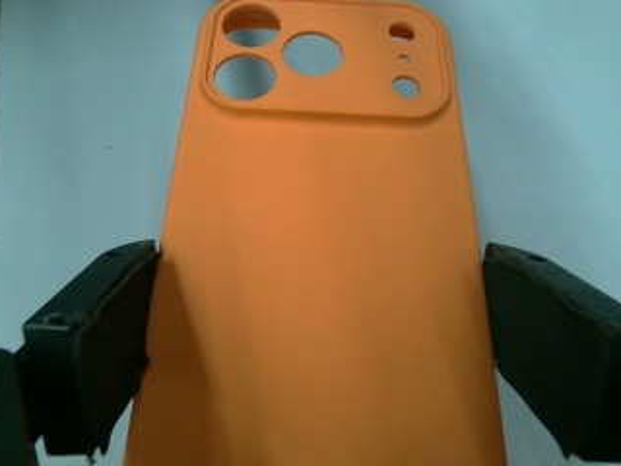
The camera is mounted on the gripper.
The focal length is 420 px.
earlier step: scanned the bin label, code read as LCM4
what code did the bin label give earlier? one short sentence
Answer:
the bin label code was LCM4.
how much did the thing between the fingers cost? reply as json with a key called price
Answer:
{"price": "can't tell from the photo"}
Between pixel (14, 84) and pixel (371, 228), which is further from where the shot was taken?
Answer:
pixel (14, 84)
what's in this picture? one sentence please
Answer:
an orange phone case with camera cutouts sits between two black gripper fingers, over a plain pale surface.
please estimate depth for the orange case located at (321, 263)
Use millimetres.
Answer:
85
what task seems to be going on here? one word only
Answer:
grasping
